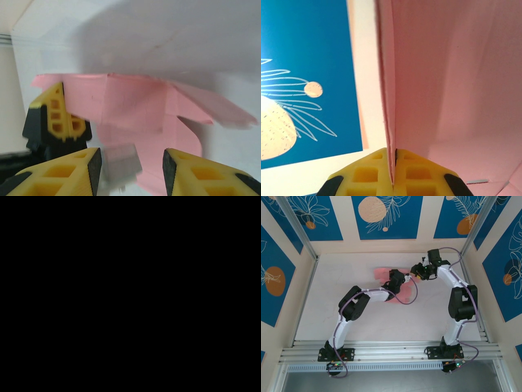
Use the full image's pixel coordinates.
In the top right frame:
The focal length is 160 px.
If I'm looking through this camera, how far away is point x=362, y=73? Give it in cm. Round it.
around 35 cm
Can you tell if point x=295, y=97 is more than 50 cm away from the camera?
no
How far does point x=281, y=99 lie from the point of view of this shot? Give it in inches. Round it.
around 13 in
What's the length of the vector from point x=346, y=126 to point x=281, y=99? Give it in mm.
around 151 mm
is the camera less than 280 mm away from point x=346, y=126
no
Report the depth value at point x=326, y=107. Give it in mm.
around 361 mm
